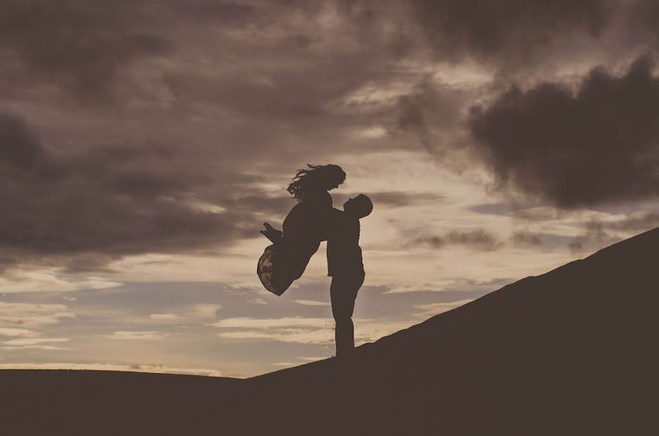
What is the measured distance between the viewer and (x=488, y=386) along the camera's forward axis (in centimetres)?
1110

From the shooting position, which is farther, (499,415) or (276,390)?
(276,390)

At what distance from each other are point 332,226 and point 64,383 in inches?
229

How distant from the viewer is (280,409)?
466 inches

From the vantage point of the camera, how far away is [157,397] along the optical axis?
527 inches

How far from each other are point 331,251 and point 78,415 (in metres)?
5.76

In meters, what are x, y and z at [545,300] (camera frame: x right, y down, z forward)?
(3.46, 1.32, 13.16)

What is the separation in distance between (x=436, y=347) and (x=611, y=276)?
3.03 m

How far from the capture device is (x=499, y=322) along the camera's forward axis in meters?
12.9

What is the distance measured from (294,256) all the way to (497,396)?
23.1 feet

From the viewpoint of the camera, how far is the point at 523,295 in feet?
44.8

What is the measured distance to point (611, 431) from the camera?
9.53 meters

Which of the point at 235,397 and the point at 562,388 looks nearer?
the point at 562,388

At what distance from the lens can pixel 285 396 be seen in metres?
12.3

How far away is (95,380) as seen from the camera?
14852 mm

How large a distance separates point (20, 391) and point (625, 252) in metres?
10.7

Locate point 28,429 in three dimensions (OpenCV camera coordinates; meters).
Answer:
(-4.46, 3.14, 12.19)

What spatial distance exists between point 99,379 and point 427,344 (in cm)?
612

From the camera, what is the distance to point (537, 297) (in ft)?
43.8

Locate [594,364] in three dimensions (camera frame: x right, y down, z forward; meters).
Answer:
(3.55, 1.97, 11.02)

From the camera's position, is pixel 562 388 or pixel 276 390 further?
pixel 276 390
